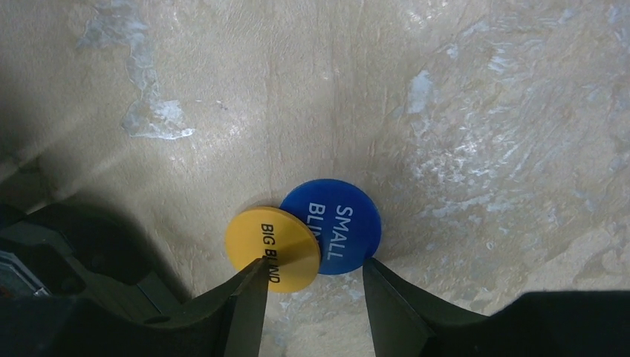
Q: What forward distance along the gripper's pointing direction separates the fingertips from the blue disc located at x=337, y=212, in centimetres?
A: Around 1.4 cm
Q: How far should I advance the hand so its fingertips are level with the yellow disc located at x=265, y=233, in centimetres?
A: Around 1.1 cm
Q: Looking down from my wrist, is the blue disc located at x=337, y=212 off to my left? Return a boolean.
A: False
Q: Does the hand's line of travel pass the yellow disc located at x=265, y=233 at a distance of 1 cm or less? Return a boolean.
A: False
